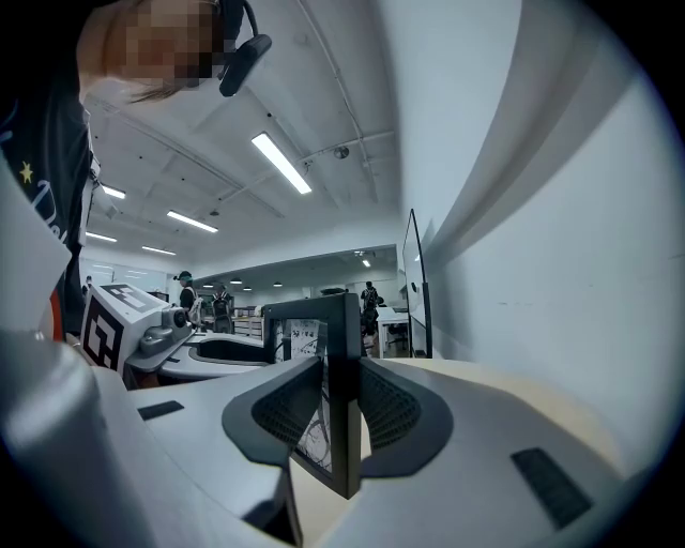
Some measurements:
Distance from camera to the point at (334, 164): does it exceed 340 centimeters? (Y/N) N.
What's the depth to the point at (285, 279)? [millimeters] 5020 millimeters.
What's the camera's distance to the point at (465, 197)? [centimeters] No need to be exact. 60 centimeters.
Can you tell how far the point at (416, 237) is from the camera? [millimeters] 1142 millimeters.
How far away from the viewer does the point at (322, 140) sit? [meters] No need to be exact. 1.97 meters.
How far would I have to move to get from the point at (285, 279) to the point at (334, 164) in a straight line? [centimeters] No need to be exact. 368 centimeters.
